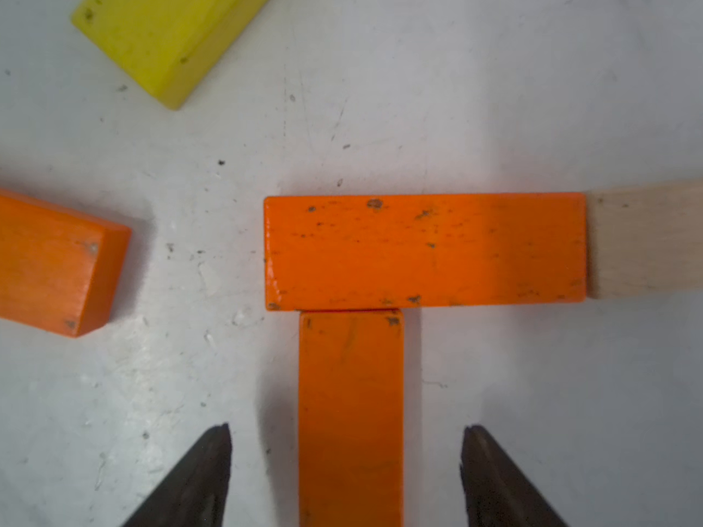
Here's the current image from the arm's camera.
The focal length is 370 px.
[request] Guess how far the long orange block @ <408, 250> is from the lens. Answer in a sentence.
[reply] From the viewpoint of this photo, the long orange block @ <408, 250> is 9.7 cm away.
